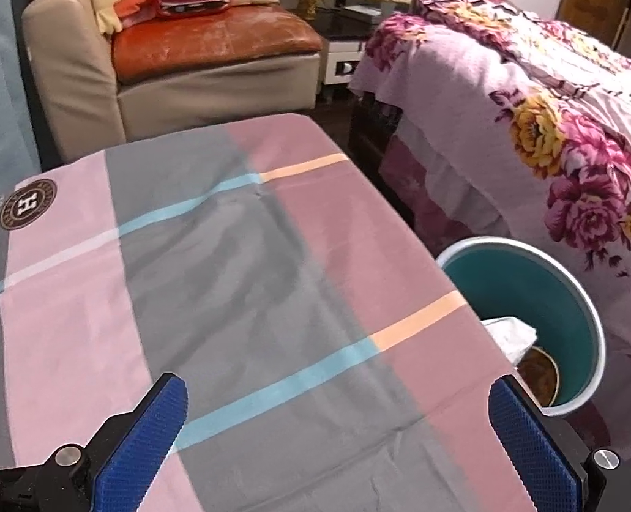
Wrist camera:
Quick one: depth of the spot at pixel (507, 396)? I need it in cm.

Depth: 9 cm.

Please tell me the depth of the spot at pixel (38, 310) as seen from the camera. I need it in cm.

Roughly 26 cm from the viewpoint.

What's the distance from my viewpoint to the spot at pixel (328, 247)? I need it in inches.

Approximately 13 in.

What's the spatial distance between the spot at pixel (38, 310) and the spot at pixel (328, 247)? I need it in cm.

The distance is about 26 cm.

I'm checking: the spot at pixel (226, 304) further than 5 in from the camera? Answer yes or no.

Yes.

